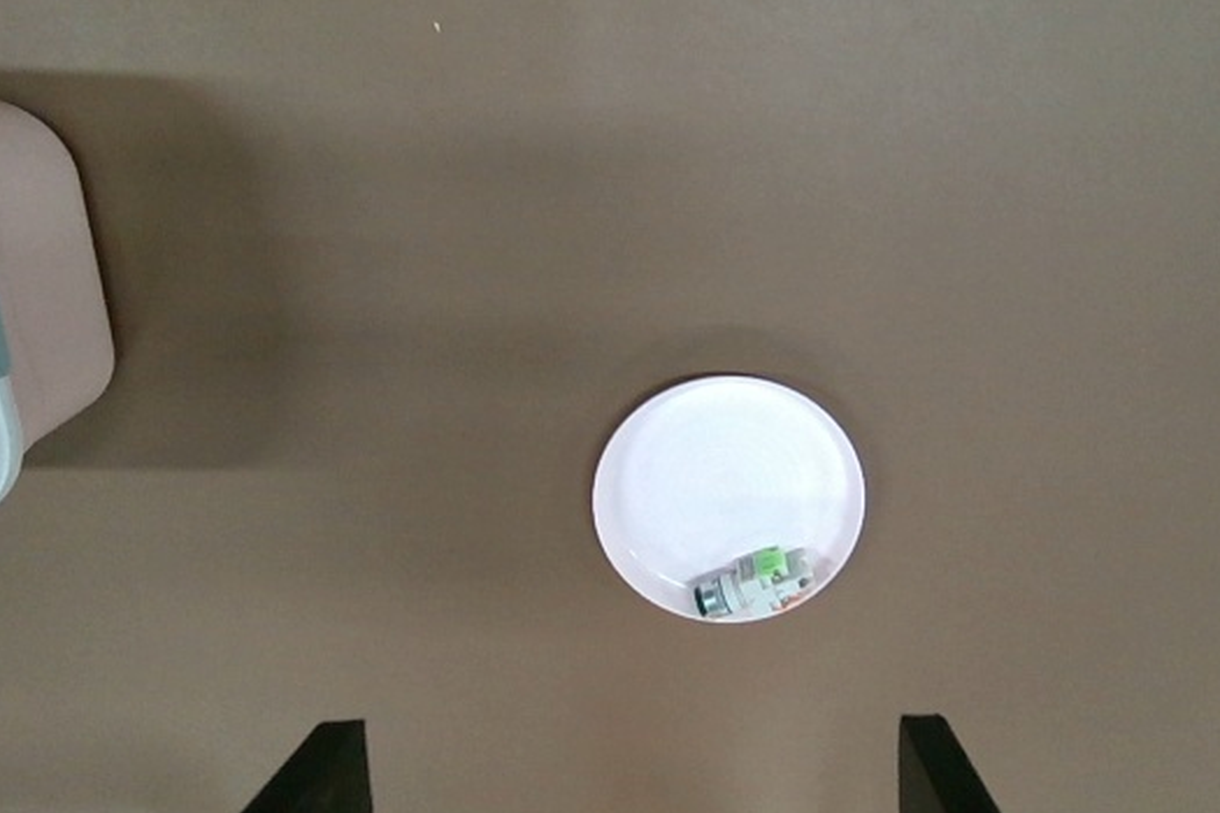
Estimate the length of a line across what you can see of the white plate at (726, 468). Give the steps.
True span ≈ 18.4 cm
Edge pixels: (594, 520), (858, 465)
Apparent span = √((858 − 594)² + (520 − 465)²) = 270 px
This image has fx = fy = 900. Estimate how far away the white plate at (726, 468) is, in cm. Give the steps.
Distance from the camera = focal length × true span ÷ apparent span = 900 × 18.4 ÷ 270 = 61.3 cm
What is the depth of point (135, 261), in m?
0.577
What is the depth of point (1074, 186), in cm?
55.6
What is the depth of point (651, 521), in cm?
62.8
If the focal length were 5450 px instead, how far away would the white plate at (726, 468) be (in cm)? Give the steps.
Distance from the camera = focal length × true span ÷ apparent span = 5450 × 18.4 ÷ 270 = 371.4 cm
